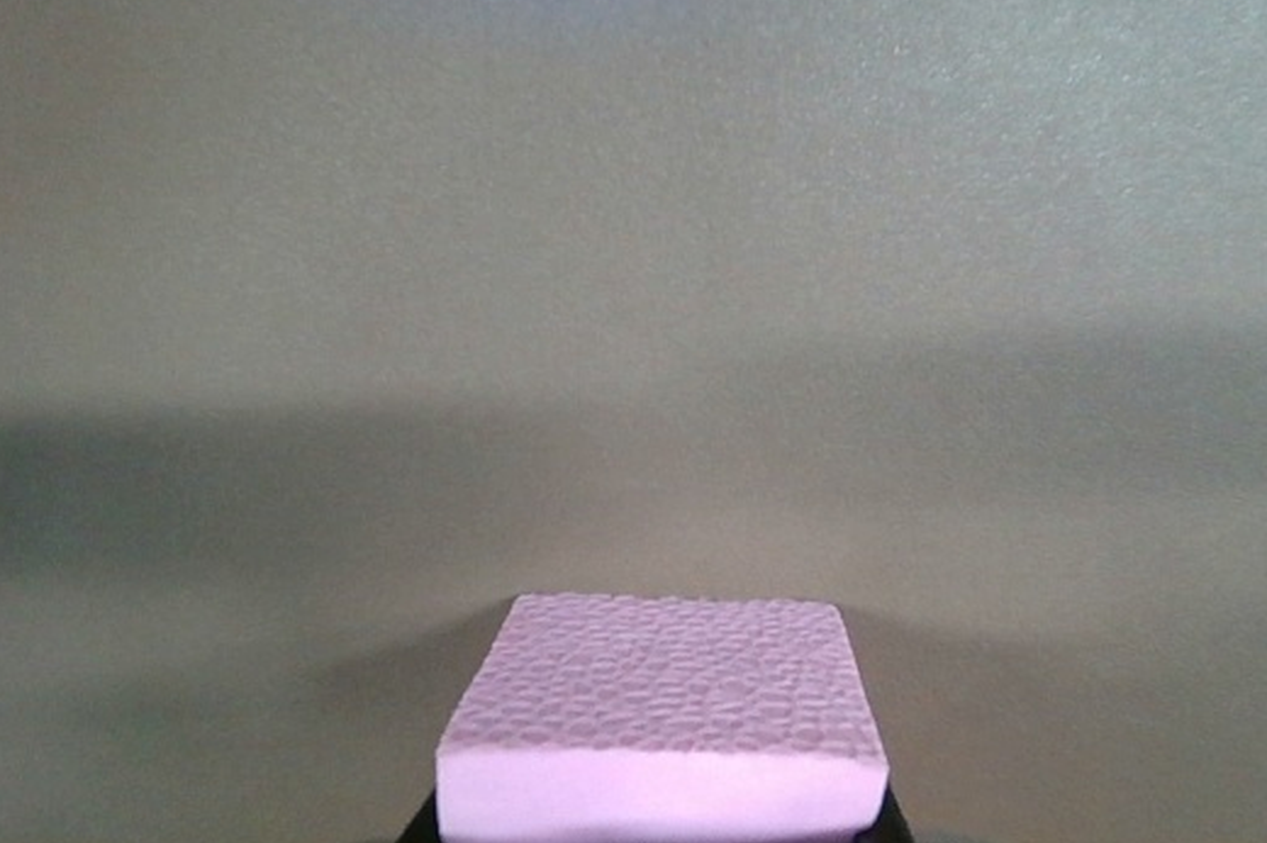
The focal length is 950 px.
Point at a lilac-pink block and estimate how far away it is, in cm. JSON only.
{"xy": [663, 771], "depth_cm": 11.9}
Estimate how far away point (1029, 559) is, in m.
0.18
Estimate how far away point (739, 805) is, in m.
0.12
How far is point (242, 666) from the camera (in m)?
0.18
